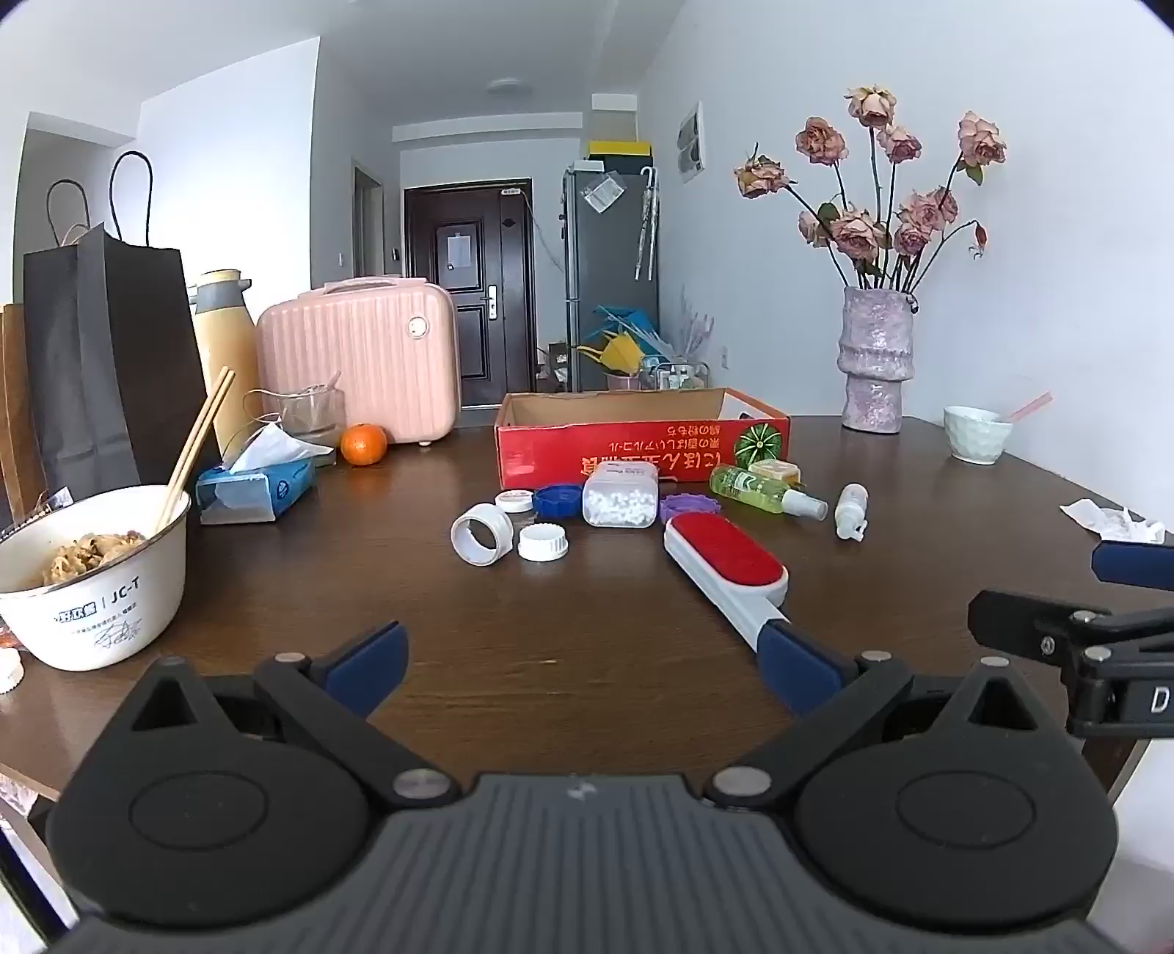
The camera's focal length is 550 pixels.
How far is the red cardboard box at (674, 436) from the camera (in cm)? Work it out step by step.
Actual size ≈ 32.3 cm
Endpoints: (496, 442), (789, 433)
Size in pixels = √((789 − 496)² + (442 − 433)²) = 293 px
Distance from the camera = focal length × actual size ÷ size in pixels = 550 × 32.3 ÷ 293 = 60.6 cm
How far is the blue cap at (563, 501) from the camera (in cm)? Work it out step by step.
Actual size ≈ 4.4 cm
Endpoints: (533, 501), (581, 501)
Size in pixels = 581 − 533 = 48 px
Distance from the camera = focal length × actual size ÷ size in pixels = 550 × 4.4 ÷ 48 = 50.4 cm
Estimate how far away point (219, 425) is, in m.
0.712
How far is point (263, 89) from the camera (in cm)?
209.7
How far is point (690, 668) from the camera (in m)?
0.297
